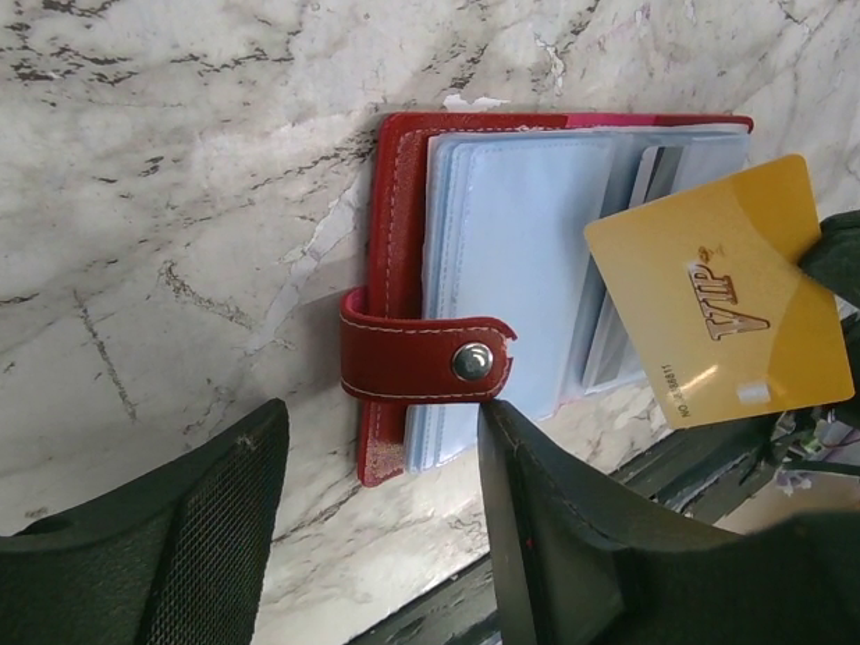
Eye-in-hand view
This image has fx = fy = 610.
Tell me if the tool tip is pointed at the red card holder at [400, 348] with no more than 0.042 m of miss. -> yes
